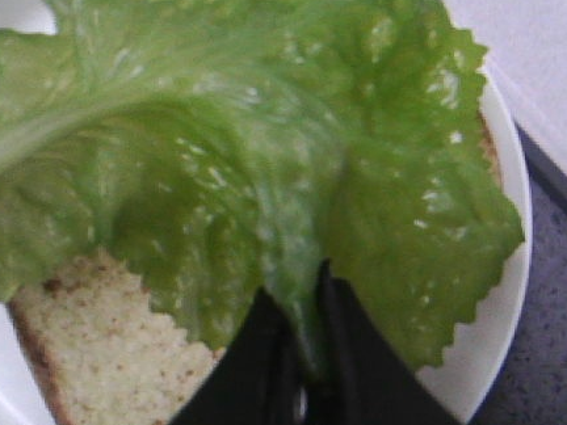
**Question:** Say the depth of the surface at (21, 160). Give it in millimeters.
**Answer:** Approximately 123mm.

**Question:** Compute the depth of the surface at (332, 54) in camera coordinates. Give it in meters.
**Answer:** I'd estimate 0.131m.

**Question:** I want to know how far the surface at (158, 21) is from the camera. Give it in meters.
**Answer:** Its depth is about 0.128m.

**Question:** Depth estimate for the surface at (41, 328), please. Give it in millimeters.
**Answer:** That's 171mm.

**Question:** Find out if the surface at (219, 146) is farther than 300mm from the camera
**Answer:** no

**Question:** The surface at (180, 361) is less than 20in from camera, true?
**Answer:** yes

